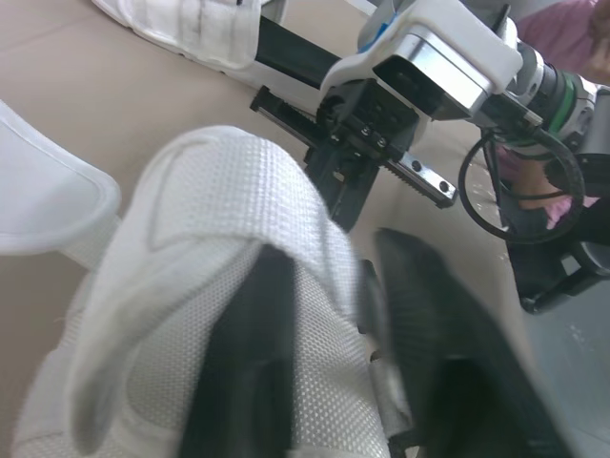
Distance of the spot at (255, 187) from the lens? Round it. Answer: The spot at (255, 187) sits about 7 centimeters away.
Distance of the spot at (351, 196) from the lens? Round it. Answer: The spot at (351, 196) sits about 18 centimeters away.
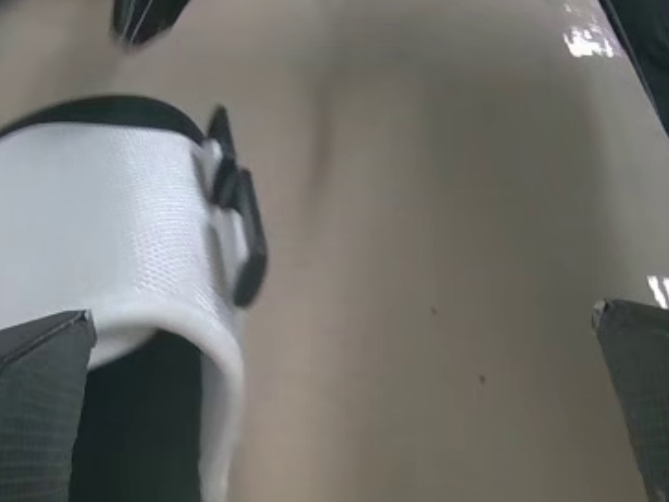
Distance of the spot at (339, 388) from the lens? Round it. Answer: The spot at (339, 388) sits about 21 centimeters away.
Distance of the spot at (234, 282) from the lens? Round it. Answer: The spot at (234, 282) sits about 16 centimeters away.
